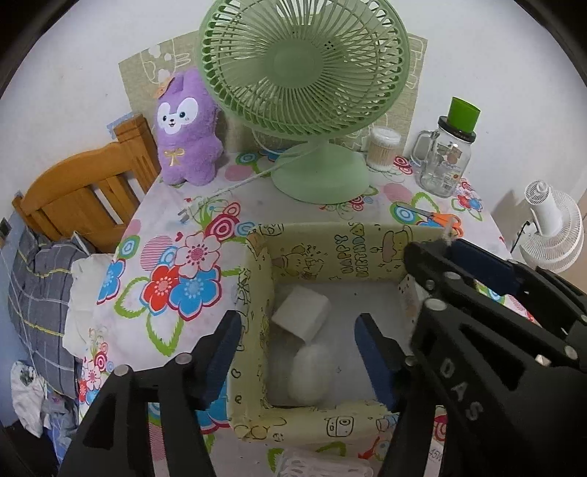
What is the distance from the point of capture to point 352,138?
16.47 inches

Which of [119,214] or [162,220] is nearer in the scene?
[162,220]

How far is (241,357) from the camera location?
0.129 metres

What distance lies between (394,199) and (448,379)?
0.356 metres

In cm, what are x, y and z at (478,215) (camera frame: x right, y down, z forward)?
(35.7, -8.1, 33.0)

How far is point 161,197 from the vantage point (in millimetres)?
366

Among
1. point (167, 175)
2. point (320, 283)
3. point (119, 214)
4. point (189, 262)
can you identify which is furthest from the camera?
point (119, 214)

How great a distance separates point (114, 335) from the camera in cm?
21.7

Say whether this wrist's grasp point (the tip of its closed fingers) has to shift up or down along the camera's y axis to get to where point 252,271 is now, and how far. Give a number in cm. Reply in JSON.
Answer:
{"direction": "up", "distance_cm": 2.3}

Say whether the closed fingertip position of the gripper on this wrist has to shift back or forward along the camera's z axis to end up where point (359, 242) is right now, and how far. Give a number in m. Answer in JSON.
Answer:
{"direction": "forward", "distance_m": 0.061}

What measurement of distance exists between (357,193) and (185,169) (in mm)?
300

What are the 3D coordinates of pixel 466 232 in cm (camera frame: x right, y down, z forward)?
(29.0, -4.1, 30.3)

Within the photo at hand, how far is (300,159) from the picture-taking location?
0.358 meters

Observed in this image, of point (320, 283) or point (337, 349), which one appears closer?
point (337, 349)

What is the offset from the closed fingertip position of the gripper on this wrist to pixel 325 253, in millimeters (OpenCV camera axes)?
(27, -37, 72)

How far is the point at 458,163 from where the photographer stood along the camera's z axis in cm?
28.3

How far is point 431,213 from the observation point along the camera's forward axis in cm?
32.7

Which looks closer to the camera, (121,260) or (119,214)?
(121,260)

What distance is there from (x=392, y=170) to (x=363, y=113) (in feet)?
0.754

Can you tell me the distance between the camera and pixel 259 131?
0.802 feet

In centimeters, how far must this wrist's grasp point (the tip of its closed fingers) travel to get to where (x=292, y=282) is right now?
11.1

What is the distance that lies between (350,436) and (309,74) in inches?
10.53

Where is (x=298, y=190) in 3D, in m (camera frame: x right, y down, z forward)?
(0.004, -0.103, 0.344)

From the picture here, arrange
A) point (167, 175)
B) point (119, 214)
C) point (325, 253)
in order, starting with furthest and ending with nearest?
point (119, 214) > point (167, 175) > point (325, 253)

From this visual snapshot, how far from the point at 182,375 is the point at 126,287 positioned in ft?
0.934

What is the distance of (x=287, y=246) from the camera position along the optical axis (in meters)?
0.197

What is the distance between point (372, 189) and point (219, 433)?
40.7 cm
